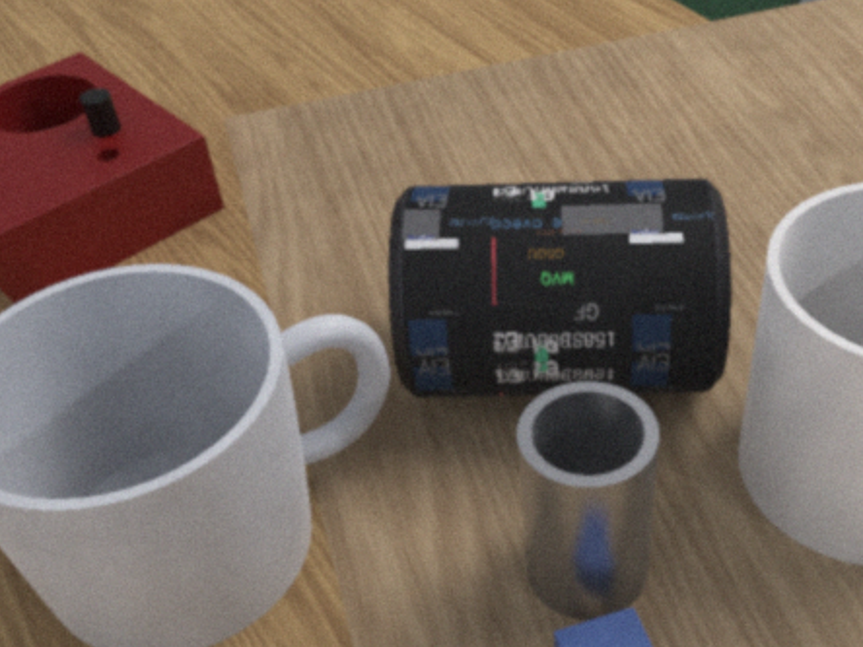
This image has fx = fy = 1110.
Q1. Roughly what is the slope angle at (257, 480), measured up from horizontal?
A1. 87°.

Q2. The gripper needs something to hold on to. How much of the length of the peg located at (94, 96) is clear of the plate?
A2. 1.6 cm.

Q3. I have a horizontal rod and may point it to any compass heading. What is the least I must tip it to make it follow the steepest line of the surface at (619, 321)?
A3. 67°.

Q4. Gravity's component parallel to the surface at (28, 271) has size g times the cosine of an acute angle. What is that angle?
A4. 0°.

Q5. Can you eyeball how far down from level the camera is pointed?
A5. 42°.

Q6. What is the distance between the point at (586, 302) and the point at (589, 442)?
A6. 4.8 cm.

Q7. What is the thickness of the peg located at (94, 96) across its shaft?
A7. 1.2 cm.

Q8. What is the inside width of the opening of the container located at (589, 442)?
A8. 3.1 cm.

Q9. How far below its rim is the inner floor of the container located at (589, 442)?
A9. 6.0 cm.

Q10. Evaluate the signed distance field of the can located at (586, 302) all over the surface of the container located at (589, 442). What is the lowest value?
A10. 3.5 cm.

